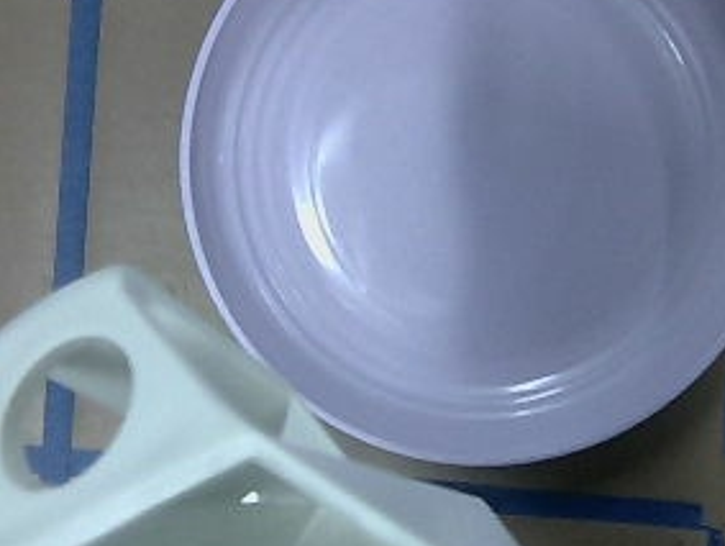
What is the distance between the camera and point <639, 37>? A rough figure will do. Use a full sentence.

Relative to the camera, point <639, 37> sits at a depth of 39 centimeters.

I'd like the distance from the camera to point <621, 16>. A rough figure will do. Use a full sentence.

In camera coordinates, point <621, 16> has a depth of 39 centimeters.

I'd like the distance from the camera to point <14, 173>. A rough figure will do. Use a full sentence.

Relative to the camera, point <14, 173> sits at a depth of 42 centimeters.

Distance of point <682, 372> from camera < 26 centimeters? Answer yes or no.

no

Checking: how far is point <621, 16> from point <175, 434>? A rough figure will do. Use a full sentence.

The segment joining point <621, 16> and point <175, 434> has a length of 29 centimeters.

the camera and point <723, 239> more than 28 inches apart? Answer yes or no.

no

